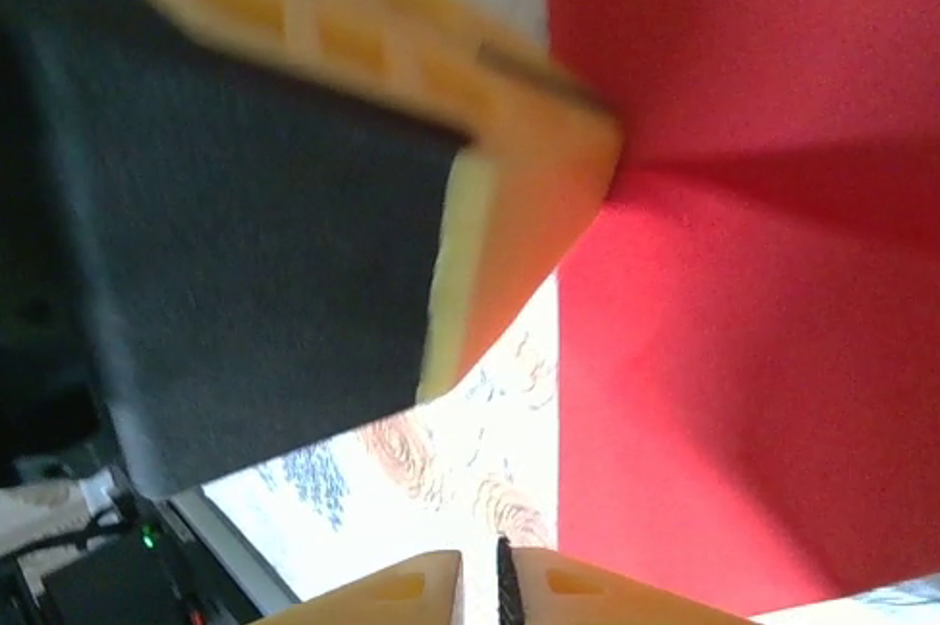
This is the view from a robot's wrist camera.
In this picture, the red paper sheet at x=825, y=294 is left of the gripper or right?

right

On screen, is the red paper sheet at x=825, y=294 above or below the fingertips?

above

